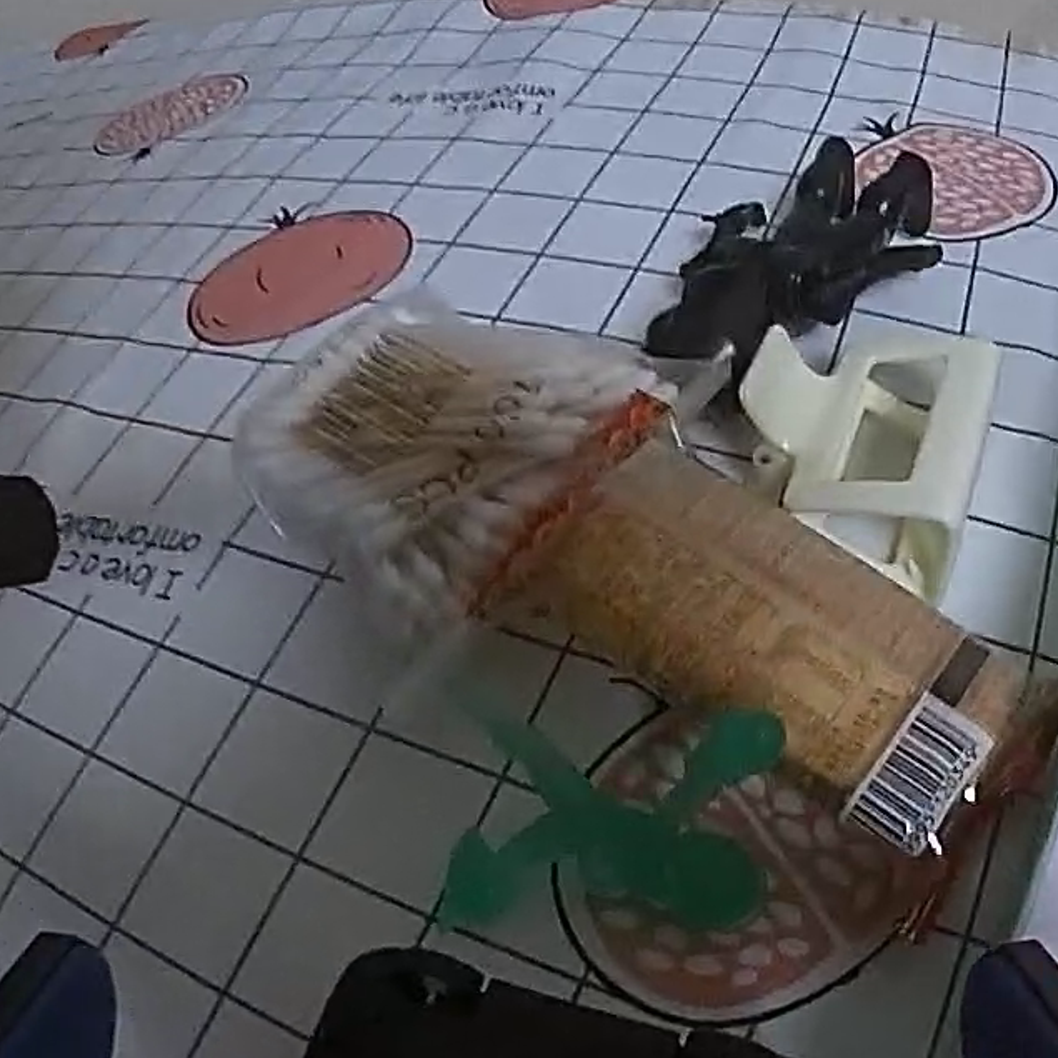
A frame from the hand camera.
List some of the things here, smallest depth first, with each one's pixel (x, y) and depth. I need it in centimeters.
- green plastic toy: [702, 880], 16.4 cm
- white plastic part: [880, 454], 18.2 cm
- cotton swab pack: [427, 449], 19.3 cm

